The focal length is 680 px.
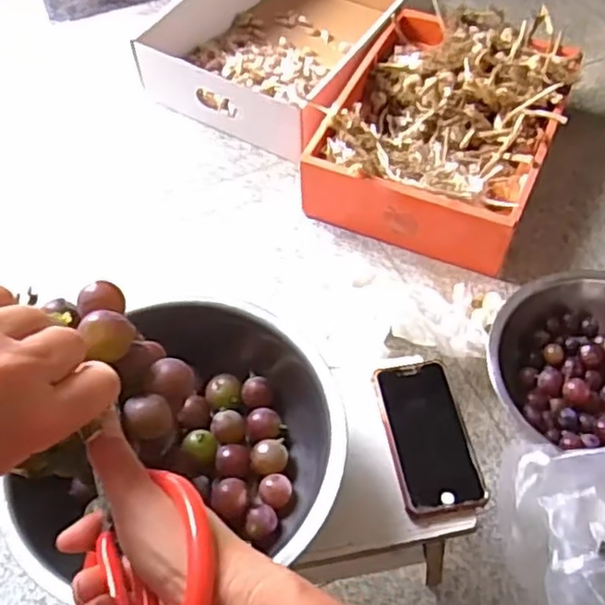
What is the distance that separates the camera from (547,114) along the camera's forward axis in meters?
0.955

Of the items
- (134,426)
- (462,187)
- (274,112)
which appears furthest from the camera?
(274,112)

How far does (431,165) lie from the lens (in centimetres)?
95.7

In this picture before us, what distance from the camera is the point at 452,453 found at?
57.3 centimetres

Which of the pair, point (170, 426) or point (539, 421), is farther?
point (539, 421)

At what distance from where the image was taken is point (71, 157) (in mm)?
1120

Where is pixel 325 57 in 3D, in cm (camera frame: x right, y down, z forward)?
(4.1, -42.9, 122.5)

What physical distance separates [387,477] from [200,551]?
12.85 inches

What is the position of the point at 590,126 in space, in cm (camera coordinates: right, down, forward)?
(47.0, -28.6, 112.4)

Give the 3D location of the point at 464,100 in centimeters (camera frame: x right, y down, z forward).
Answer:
(23.0, -28.7, 98.6)

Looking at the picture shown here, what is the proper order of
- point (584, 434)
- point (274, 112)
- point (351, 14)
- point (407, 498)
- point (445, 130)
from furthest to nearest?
point (351, 14) > point (274, 112) > point (445, 130) > point (584, 434) > point (407, 498)

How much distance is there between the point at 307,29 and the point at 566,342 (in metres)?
0.763

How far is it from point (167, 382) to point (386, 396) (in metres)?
0.254

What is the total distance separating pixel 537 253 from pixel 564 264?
0.042 m

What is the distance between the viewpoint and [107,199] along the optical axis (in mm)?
1077

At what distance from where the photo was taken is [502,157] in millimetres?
965

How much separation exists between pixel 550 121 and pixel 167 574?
87.3 centimetres

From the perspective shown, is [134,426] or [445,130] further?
[445,130]

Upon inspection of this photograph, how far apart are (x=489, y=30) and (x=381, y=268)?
39.5cm

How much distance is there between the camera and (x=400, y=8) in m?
1.113

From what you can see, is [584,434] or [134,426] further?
[584,434]

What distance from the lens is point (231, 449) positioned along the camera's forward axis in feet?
1.851

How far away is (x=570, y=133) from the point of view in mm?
1126
